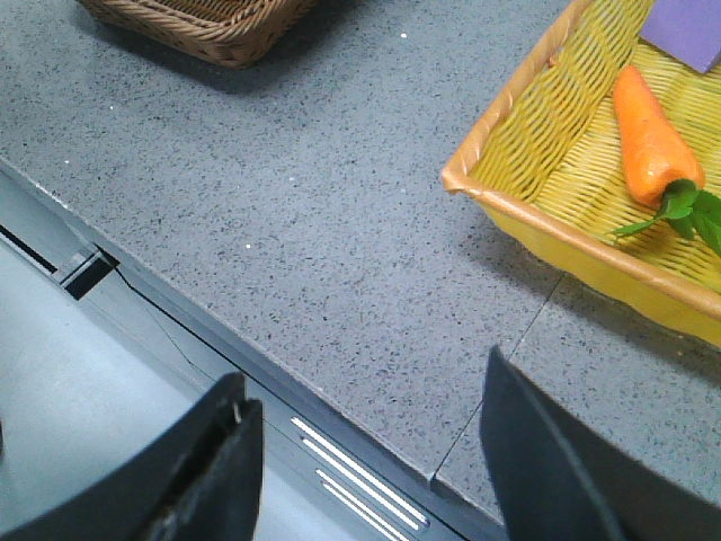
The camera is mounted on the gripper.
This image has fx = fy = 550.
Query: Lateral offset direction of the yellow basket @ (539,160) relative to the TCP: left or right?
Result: My answer: right.
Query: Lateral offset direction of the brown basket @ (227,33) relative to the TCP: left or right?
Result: My answer: left.
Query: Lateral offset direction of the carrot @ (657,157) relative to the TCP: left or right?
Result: My answer: right.
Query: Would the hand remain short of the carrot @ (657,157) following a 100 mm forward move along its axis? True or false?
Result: True.
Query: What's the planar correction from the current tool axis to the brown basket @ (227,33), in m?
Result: Move the gripper 0.095 m to the left and 0.080 m up.
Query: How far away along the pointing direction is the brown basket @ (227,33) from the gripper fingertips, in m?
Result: Something like 0.318 m.
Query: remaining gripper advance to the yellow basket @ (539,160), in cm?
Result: 25.5 cm more.
